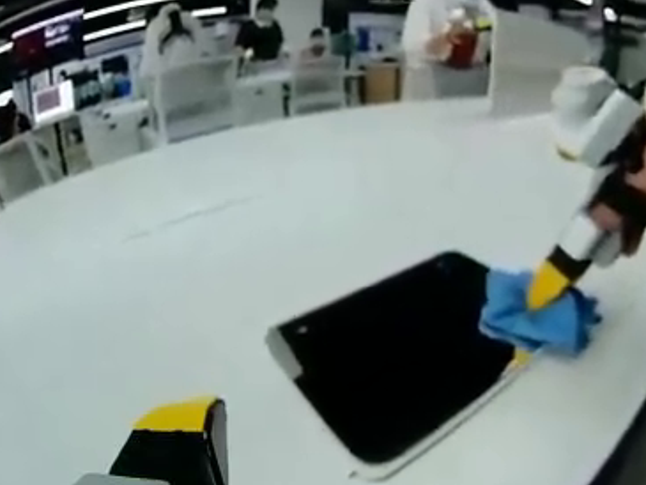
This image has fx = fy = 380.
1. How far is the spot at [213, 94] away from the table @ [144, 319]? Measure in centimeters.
188.3 centimeters
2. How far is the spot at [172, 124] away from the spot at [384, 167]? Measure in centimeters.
165.6 centimeters
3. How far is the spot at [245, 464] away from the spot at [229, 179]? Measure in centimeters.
57.3 centimeters
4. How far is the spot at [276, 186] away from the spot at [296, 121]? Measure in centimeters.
59.5 centimeters
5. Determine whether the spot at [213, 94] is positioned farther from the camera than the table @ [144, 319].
yep
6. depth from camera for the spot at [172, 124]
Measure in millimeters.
1924 millimeters
